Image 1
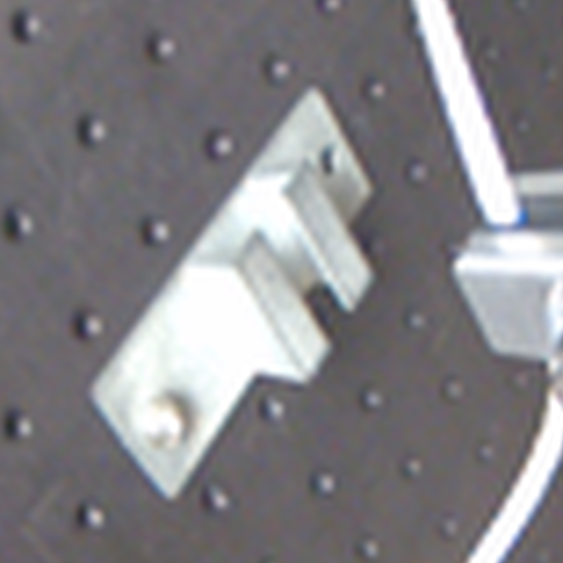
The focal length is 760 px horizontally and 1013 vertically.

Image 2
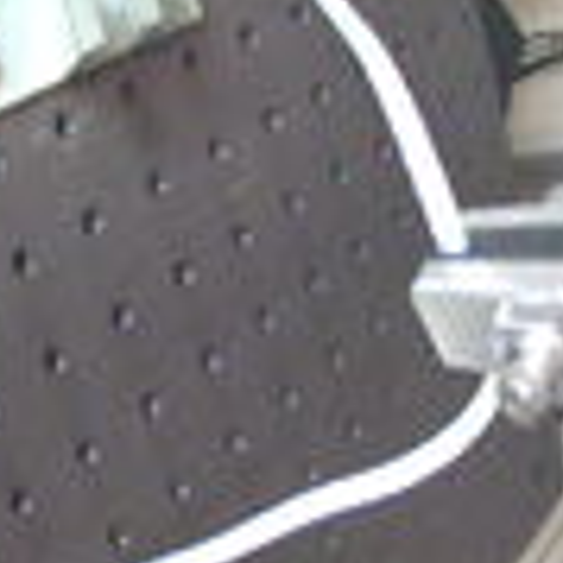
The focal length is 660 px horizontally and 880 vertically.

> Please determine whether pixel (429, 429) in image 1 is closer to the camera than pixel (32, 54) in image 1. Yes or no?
No.
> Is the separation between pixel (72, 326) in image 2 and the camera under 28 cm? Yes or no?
Yes.
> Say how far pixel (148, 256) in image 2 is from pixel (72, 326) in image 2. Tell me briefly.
approx 3.1 cm
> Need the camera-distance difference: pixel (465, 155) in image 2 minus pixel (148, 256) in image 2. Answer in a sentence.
Pixel (465, 155) in image 2 is 8.7 cm farther back.
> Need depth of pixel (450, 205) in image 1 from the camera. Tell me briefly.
24.4 cm.
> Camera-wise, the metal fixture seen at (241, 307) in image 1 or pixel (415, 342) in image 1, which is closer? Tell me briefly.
Going with the metal fixture seen at (241, 307) in image 1.
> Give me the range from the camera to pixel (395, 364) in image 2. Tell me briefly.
Around 28.1 cm.
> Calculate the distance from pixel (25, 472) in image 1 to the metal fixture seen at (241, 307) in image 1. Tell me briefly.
~5.9 cm
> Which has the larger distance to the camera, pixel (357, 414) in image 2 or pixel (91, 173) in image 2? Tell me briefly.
Pixel (357, 414) in image 2.
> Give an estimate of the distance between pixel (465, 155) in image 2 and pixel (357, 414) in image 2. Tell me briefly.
Roughly 10.9 cm in a straight line.
